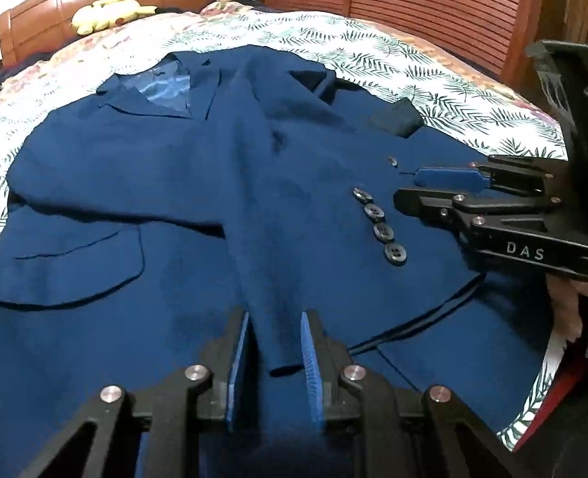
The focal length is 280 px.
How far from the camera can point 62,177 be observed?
0.185 meters

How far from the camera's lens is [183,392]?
64mm

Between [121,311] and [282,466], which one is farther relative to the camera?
[121,311]

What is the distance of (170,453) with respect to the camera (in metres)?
0.043

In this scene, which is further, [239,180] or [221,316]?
[239,180]

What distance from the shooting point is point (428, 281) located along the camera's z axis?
0.463 feet

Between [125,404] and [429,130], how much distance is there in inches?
13.31

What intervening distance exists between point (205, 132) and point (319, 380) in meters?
0.239

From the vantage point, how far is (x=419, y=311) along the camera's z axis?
130mm

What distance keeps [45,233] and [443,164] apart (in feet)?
1.129

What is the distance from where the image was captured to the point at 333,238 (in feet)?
0.512

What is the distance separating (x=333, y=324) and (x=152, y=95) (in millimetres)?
398

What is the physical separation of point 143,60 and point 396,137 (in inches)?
25.88

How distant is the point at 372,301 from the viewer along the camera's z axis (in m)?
0.133

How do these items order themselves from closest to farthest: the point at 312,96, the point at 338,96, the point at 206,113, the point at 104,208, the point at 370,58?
the point at 104,208 < the point at 312,96 < the point at 206,113 < the point at 338,96 < the point at 370,58

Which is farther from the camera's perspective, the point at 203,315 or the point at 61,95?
the point at 61,95

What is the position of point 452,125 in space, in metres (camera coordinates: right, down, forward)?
(0.229, -0.163, 0.337)

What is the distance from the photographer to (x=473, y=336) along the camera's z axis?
0.127m

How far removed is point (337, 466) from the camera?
8.5 cm

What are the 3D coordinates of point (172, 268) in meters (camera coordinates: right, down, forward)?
(-0.064, 0.015, 0.138)

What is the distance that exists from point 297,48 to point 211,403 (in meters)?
0.635

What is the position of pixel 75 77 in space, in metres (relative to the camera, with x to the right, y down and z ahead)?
(-0.610, -0.472, 0.523)

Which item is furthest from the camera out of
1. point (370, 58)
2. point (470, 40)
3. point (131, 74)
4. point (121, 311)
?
point (470, 40)
